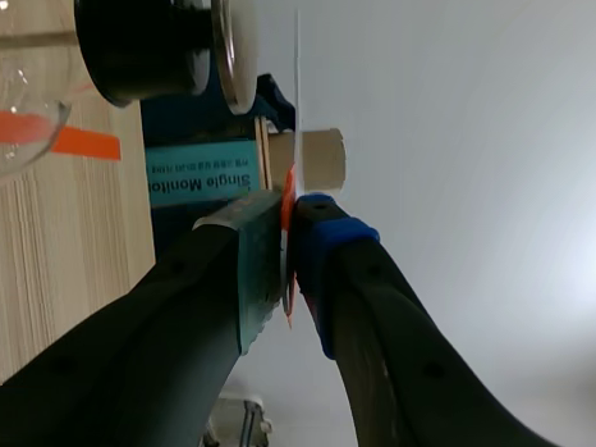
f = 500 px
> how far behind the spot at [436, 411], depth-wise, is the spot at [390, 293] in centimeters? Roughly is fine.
2
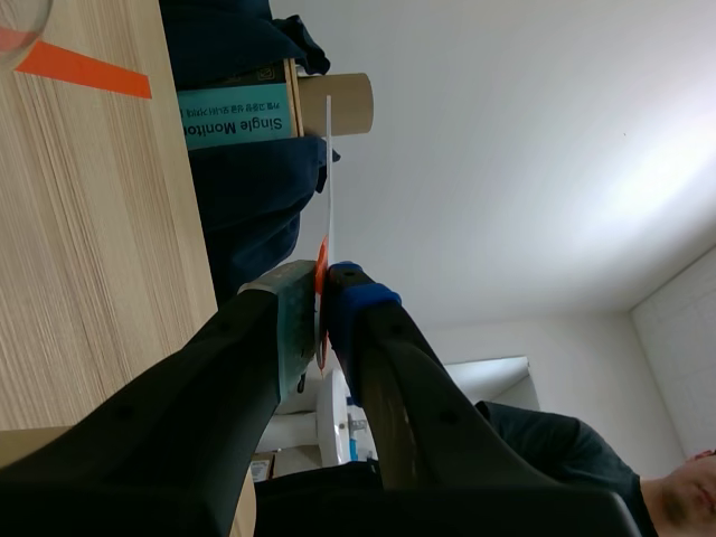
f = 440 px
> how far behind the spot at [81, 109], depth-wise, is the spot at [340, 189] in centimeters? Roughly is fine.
109
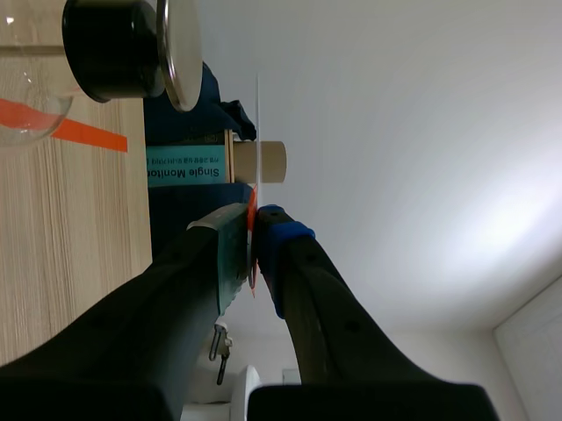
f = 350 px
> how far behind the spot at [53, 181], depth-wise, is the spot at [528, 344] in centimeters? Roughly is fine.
170
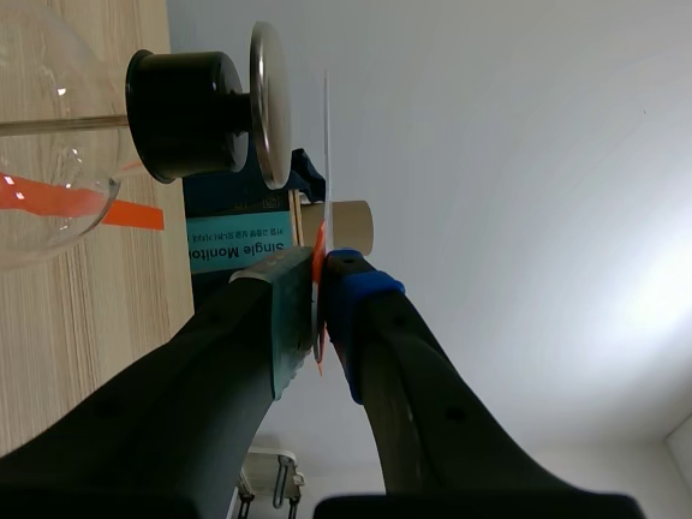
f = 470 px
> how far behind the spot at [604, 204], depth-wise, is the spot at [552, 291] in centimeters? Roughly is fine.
24
